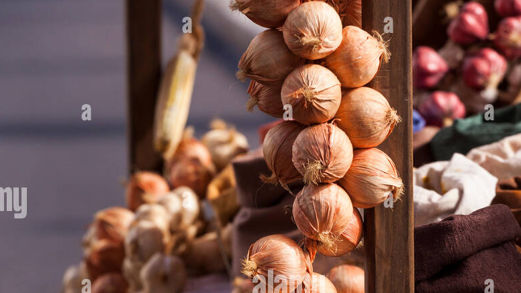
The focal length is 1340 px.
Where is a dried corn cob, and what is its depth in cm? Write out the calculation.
Position in the image: (174, 99)
Edges: (164, 158), (187, 37)
Size in the image = sqrt((187 - 164)**2 + (158 - 37)**2) = 123 px
Actual size ~ 19.8 cm
Depth = focal length * actual size / size in the image = 1340 * 19.8 / 123 = 215.7 cm
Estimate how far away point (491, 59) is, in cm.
189.6
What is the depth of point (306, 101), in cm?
118.9
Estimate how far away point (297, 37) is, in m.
1.190
